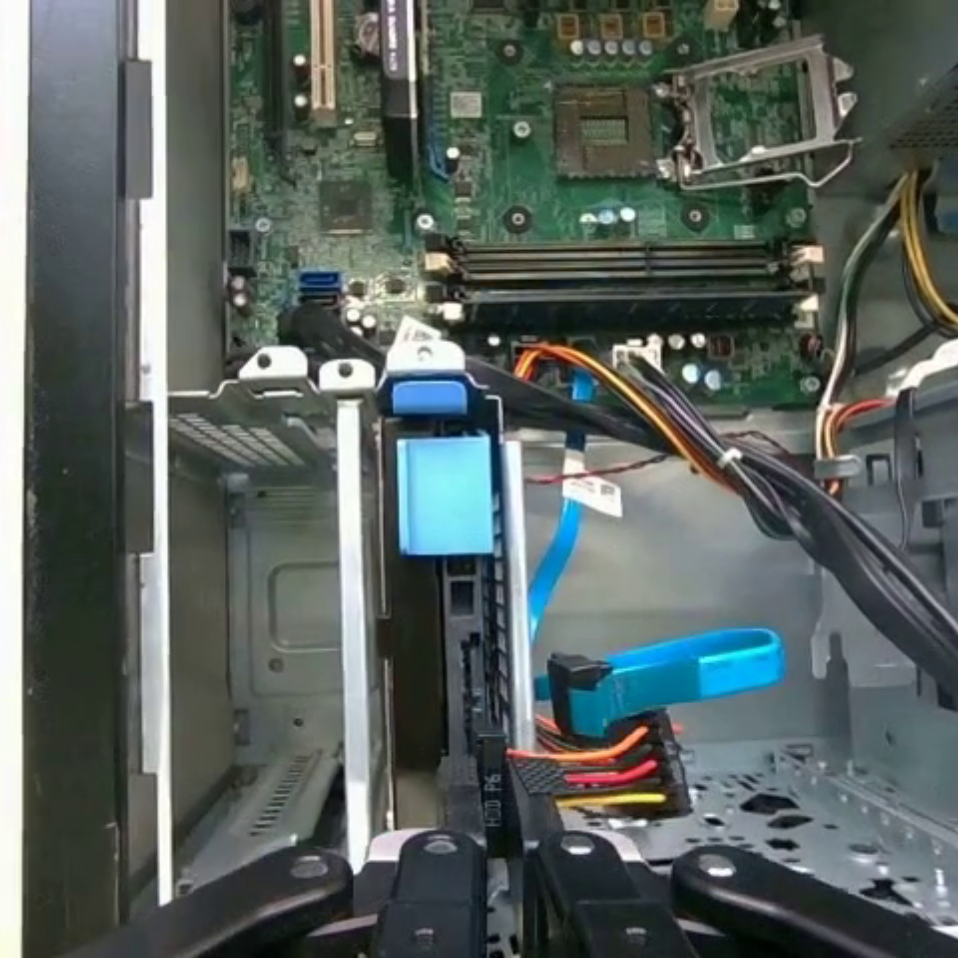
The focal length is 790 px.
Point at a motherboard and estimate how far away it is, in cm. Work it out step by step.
Pixel: (464, 170)
Edge pixels: (230, 203), (809, 203)
Size in pixels = 809 - 230 = 579 px
Physical size ≈ 24.4 cm
Distance from the camera = focal length * physical size / size in pixels = 790 * 24.4 / 579 = 33.3 cm
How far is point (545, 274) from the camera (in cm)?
32.1
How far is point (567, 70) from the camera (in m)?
0.339
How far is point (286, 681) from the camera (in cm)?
32.5
